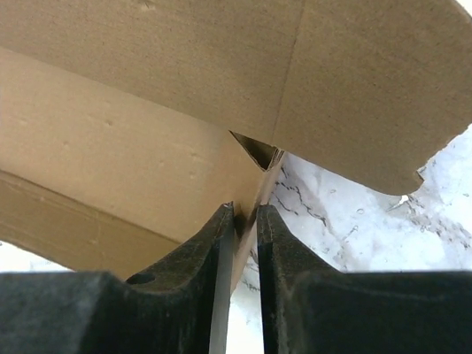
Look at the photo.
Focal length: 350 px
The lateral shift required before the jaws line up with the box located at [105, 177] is 0.087 m left.
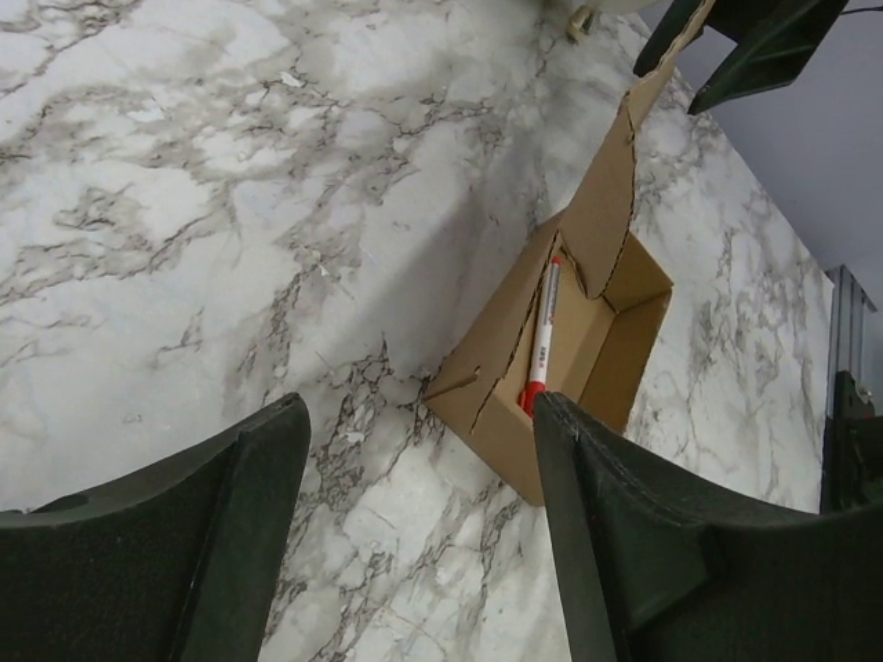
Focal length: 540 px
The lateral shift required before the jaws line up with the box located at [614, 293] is 0.133 m right.
